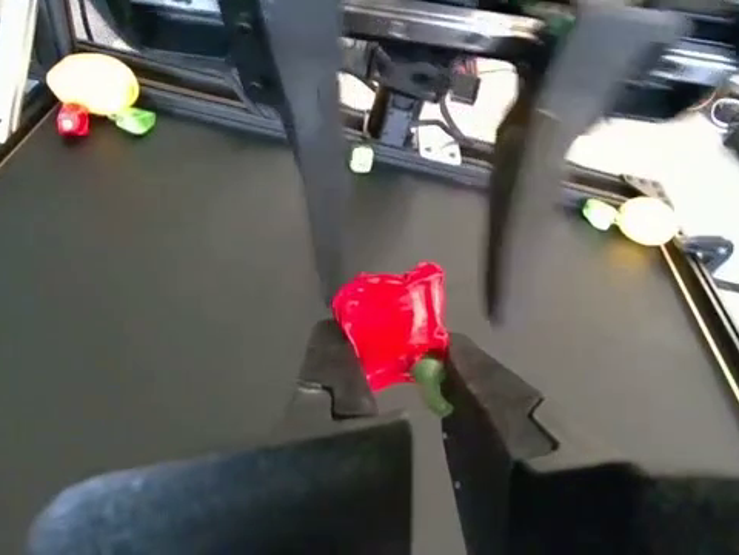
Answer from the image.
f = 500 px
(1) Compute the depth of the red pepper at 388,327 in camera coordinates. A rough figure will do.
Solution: roughly 11 centimeters
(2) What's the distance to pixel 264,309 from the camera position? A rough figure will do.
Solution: roughly 41 centimeters
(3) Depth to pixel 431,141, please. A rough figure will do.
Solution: roughly 60 centimeters
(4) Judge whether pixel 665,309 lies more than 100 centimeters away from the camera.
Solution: no
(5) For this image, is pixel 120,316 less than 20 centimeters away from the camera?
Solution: no
